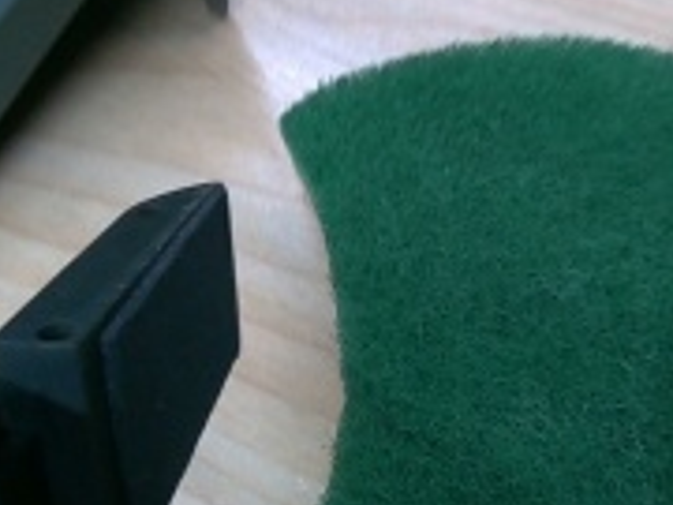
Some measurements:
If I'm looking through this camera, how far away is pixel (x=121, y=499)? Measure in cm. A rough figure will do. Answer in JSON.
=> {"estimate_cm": 7}
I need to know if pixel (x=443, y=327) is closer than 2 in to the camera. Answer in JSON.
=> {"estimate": false}
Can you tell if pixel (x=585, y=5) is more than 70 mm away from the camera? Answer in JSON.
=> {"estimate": true}
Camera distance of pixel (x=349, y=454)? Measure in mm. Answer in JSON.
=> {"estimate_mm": 113}
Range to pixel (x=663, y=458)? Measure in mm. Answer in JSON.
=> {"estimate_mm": 103}
